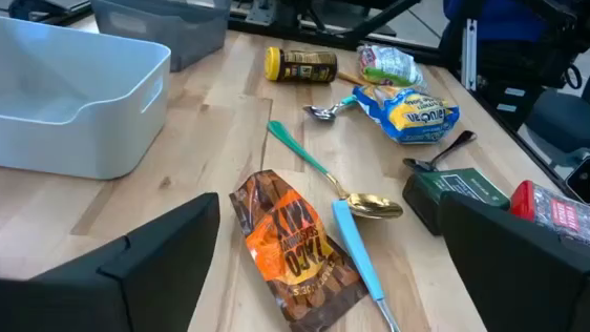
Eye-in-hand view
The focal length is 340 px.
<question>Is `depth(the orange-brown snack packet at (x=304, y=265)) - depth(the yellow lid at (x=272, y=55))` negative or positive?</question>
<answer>Negative.</answer>
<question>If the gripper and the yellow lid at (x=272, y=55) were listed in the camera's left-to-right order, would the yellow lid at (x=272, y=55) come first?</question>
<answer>Yes.</answer>
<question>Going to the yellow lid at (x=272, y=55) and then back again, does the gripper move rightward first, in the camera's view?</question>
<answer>No.</answer>
